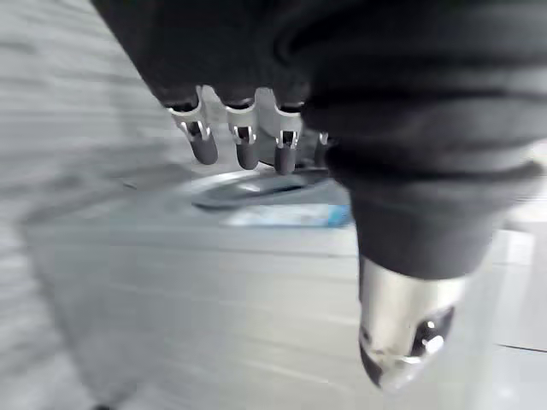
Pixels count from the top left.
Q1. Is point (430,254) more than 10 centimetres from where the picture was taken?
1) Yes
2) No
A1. 2

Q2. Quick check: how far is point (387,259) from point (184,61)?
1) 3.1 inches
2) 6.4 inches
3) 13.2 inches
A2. 1

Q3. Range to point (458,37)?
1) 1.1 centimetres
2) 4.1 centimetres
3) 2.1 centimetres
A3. 2

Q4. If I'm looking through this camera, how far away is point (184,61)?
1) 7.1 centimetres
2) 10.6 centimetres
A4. 1

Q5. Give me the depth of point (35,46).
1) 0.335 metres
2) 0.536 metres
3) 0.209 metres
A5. 2

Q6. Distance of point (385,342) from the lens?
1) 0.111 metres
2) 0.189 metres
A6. 1

